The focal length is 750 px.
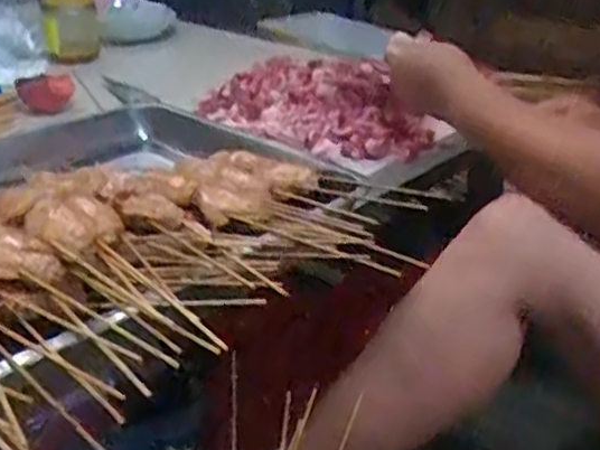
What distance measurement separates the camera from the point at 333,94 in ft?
2.70

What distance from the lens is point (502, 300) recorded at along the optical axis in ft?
2.25

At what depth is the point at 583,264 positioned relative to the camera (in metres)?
0.64

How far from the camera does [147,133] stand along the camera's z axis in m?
0.79

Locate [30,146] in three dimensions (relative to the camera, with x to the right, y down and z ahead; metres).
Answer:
(-0.266, -0.078, 0.737)

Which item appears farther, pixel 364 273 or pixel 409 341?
pixel 409 341

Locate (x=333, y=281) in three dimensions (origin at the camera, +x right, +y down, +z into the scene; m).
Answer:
(0.028, 0.048, 0.638)

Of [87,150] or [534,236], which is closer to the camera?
[534,236]

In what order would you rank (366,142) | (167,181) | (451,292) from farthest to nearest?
(366,142) > (451,292) > (167,181)

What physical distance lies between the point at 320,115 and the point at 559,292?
30.6cm

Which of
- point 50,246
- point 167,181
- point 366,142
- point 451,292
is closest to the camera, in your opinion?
point 50,246

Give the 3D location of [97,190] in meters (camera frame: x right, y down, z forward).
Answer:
(-0.159, -0.027, 0.589)

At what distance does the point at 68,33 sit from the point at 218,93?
287 mm

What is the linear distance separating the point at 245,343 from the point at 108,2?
709mm

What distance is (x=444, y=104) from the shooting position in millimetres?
752

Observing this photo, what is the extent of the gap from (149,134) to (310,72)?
0.705 ft

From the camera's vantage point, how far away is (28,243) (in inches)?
18.27

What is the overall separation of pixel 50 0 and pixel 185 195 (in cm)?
54.7

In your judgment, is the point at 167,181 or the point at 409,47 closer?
the point at 167,181

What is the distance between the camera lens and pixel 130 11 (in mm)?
1172

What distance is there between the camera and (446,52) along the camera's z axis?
70.9cm

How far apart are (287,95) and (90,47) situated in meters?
0.33

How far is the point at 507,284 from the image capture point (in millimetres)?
675
